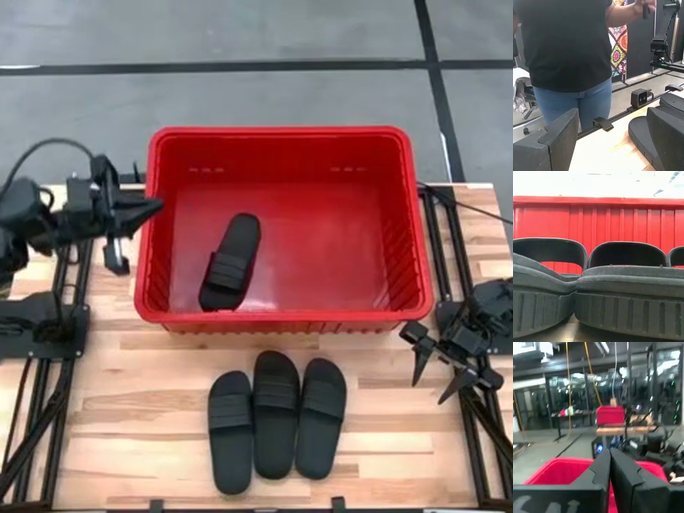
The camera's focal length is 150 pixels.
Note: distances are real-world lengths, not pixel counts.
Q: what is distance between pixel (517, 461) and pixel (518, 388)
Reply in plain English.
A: roughly 3.10 m
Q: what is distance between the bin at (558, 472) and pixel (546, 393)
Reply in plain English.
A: Just about 5.01 m.
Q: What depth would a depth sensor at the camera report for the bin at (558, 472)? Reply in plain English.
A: I'd say 0.64 m.
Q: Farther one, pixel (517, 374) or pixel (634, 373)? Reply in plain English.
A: That's pixel (517, 374).
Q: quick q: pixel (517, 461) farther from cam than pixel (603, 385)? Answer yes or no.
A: No
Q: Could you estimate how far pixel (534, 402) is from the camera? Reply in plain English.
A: Pixel (534, 402) sits about 5.36 m away.
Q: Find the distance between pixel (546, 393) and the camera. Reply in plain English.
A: About 5.20 m.
